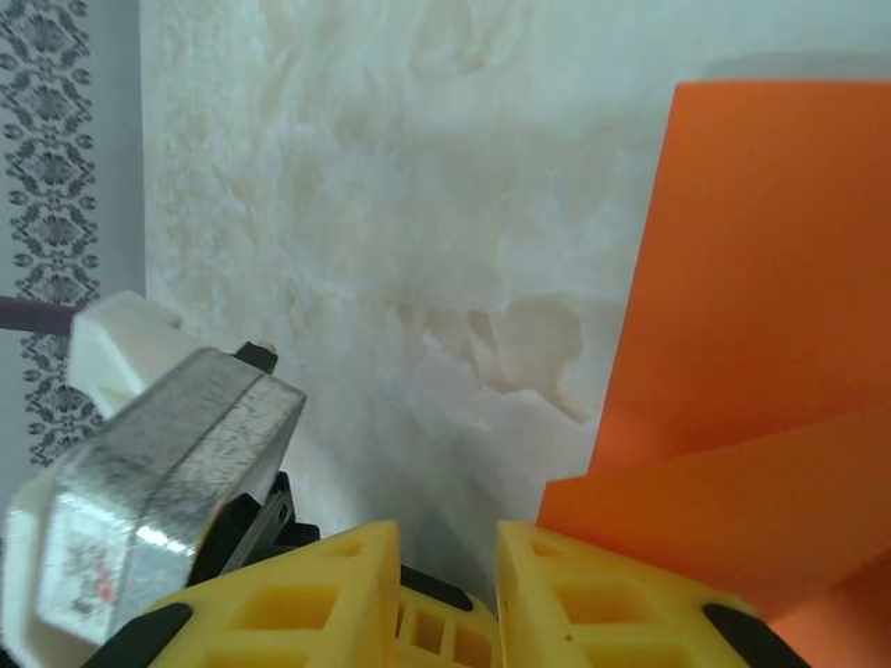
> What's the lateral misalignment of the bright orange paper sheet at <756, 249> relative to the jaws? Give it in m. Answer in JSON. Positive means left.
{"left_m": -0.050}
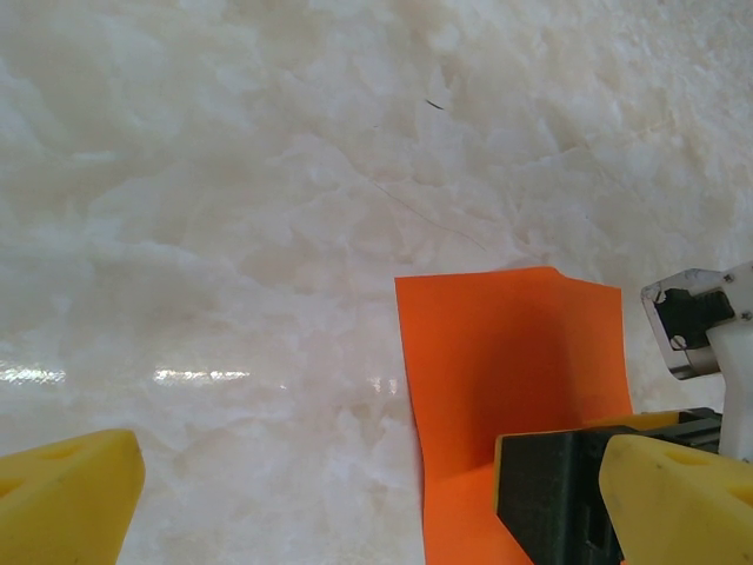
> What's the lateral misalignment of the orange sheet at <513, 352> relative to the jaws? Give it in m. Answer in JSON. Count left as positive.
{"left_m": -0.079}
